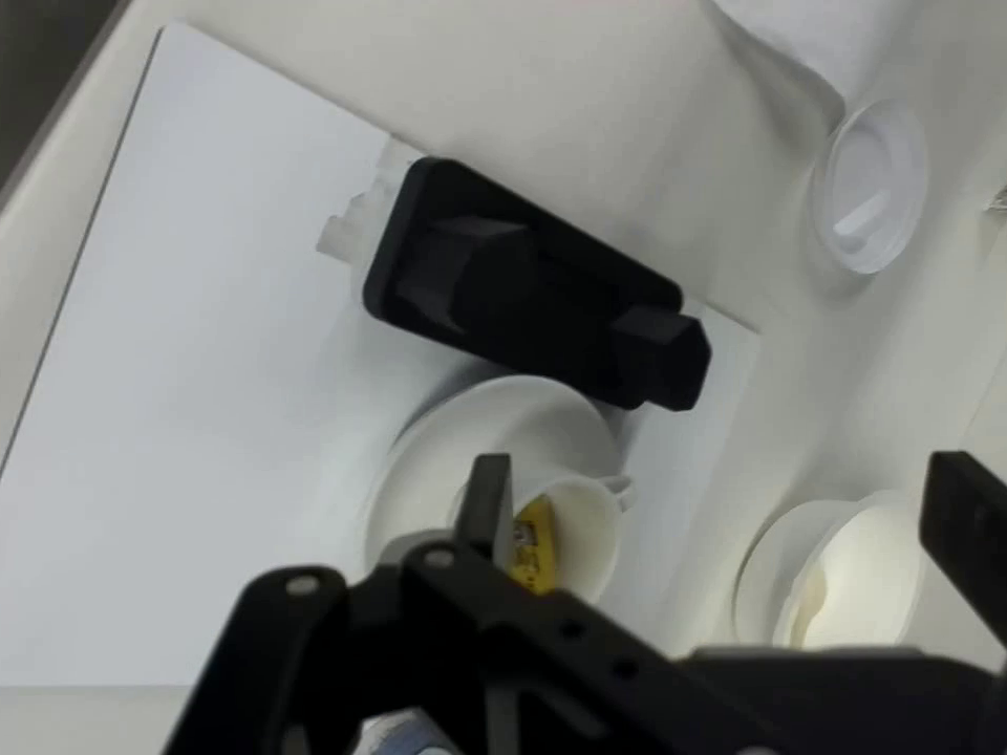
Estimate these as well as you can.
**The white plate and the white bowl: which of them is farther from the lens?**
Between the white plate and the white bowl, the more distant from the lens is the white bowl.

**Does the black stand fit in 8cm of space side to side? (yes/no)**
yes

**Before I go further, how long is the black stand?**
Tip to tip, the black stand measures about 13.5cm.

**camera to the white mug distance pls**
The scene depth at the white mug is 29.4cm.

